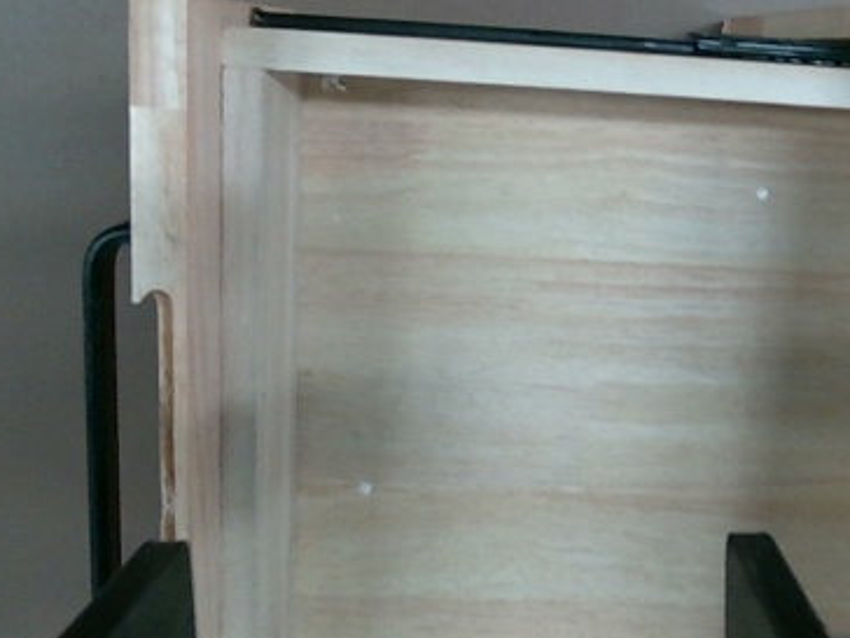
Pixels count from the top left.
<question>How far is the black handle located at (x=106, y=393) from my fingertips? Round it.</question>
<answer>22 cm.</answer>
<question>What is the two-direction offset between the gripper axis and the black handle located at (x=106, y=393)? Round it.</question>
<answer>14 cm to the left and 4 cm down.</answer>
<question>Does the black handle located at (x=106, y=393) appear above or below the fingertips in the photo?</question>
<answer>Above.</answer>
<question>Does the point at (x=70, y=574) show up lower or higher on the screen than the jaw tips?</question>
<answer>Lower.</answer>
